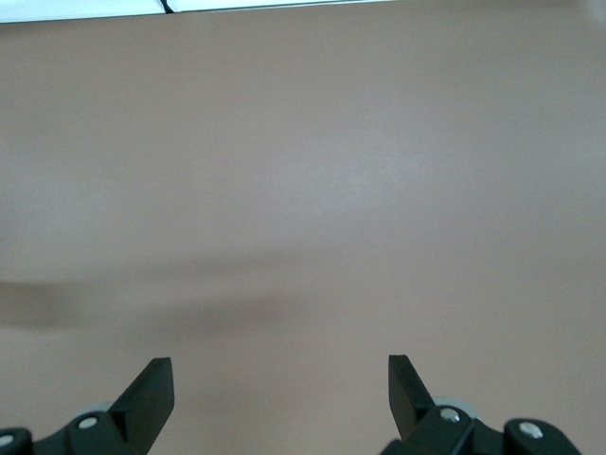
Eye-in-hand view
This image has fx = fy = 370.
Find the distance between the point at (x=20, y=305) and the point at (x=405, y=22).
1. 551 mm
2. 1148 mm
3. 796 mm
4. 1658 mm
3. 796 mm
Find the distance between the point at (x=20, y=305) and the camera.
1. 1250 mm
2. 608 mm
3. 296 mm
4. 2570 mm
2. 608 mm
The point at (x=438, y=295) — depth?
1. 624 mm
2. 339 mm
1. 624 mm
